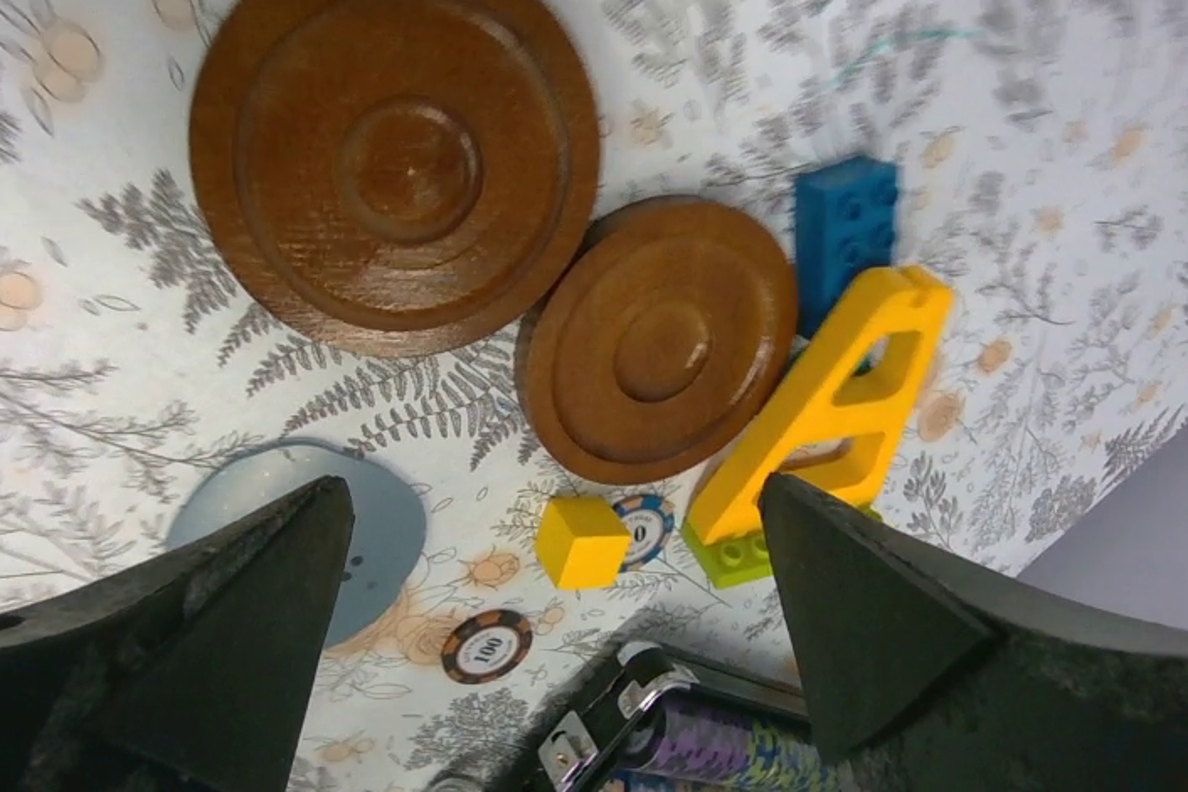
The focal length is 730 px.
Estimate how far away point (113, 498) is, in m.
0.214
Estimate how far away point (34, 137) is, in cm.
16.5
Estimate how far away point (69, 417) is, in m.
0.198
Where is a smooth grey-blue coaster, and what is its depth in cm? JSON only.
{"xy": [266, 473], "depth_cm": 23.0}
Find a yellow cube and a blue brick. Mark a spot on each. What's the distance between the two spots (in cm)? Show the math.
Yellow cube: at (584, 538), depth ≈ 26.5 cm
Blue brick: at (847, 194), depth ≈ 24.5 cm
Offset across the image ≈ 14.9 cm
Depth offset = 26.5 − 24.5 = 2.0 cm
Distance = √(offset across the image² + depth offset²) = √(14.9² + 2.0²) = 15.0 cm
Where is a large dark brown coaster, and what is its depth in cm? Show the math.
Location: (396, 140)
Opposite edges: (192, 170), (596, 170)
Span in the image = 596 − 192 = 404 px
Actual span ≈ 10.7 cm
Depth = focal length × actual span / span in the image = 730 × 10.7 / 404 = 19.3 cm
